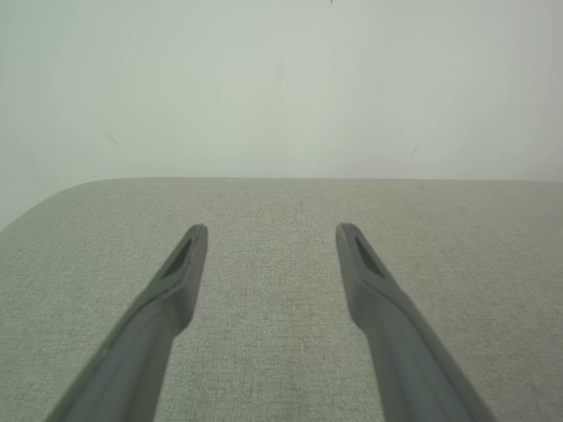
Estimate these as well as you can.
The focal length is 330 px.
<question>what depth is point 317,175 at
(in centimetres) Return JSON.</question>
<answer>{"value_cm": 66.5}</answer>
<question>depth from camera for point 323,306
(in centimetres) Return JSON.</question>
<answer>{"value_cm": 24.7}</answer>
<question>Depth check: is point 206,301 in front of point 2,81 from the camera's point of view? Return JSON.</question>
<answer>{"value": true}</answer>
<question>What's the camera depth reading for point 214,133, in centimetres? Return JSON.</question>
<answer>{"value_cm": 62.1}</answer>
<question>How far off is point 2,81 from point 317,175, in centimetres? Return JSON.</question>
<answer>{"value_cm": 63.1}</answer>
